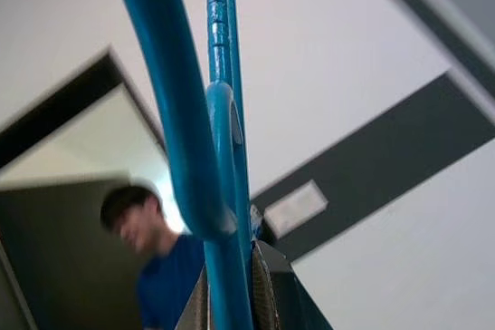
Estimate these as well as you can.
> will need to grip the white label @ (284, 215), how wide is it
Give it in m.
0.090 meters
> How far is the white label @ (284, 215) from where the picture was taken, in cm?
102.1 centimeters
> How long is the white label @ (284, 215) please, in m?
0.165 meters
